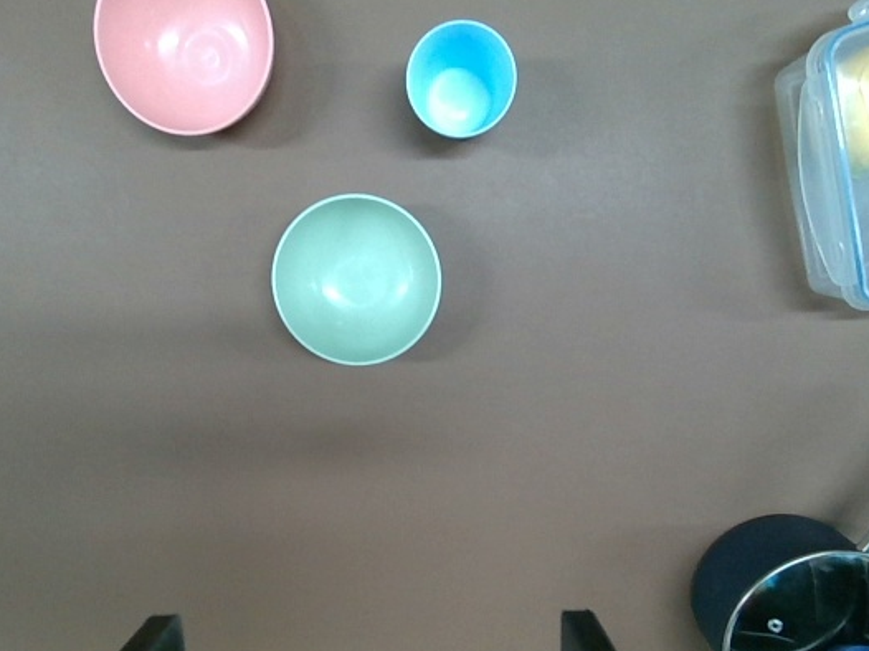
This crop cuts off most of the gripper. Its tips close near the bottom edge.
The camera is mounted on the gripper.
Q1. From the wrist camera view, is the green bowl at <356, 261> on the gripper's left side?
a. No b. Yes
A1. b

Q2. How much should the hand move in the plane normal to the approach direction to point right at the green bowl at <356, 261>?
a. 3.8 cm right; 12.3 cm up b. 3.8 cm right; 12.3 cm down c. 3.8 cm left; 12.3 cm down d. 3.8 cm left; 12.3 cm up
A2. d

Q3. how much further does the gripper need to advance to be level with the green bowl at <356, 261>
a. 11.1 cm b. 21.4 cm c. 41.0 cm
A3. c

